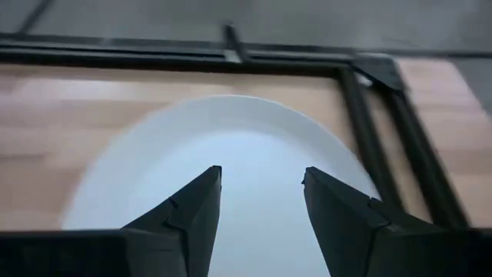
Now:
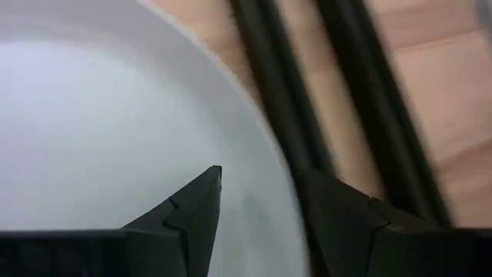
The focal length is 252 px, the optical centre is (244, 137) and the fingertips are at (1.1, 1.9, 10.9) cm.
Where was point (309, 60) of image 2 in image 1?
[396, 164]
